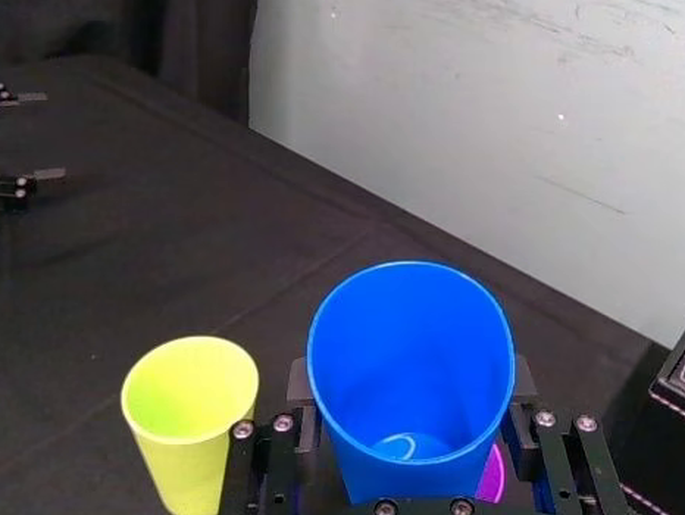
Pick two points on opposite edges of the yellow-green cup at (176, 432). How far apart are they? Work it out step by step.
True size: about 7.9 cm
Endpoints: (156, 489), (211, 335)
Size in the image = sqrt((211 - 156)^2 + (489 - 335)^2) = 164 px
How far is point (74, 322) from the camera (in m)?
0.414
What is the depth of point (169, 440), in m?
0.252
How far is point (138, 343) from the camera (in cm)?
40.4
